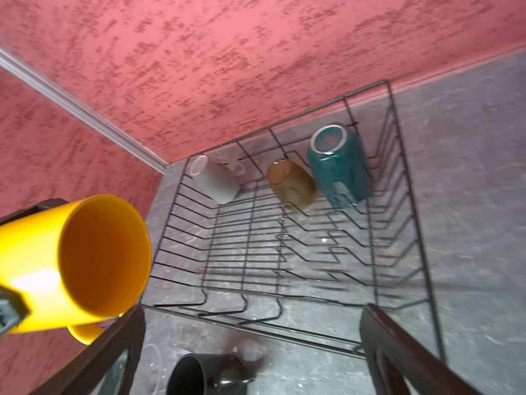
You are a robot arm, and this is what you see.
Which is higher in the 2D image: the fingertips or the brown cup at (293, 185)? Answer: The brown cup at (293, 185) is higher in the 2D image.
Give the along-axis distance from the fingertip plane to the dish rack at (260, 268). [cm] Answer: The along-axis distance from the fingertips to the dish rack at (260, 268) works out to 26.5 centimetres.
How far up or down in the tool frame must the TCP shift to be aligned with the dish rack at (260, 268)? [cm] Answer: In the gripper's frame, the vertical correction needed to align with the dish rack at (260, 268) is 23.4 centimetres down.
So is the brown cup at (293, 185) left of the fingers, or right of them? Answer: With the gripper as reference, the brown cup at (293, 185) sits to the right.
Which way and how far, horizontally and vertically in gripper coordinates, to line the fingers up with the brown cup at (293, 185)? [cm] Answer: The sideways and vertical offset from the gripper's axis to the brown cup at (293, 185) is 7.8 centimetres right and 7.0 centimetres down.
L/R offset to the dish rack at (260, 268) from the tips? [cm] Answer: To be in line with the dish rack at (260, 268), the fingertips should slide 2.7 centimetres right.
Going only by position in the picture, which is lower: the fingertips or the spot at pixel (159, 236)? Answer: The fingertips are lower in the picture.
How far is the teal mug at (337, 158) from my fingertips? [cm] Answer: The gap from the gripper tips to the teal mug at (337, 158) is around 24.2 centimetres.
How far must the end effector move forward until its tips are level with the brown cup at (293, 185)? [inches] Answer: Only counting the approach direction, the brown cup at (293, 185) is forward of the fingertip plane by 10.6 inches.
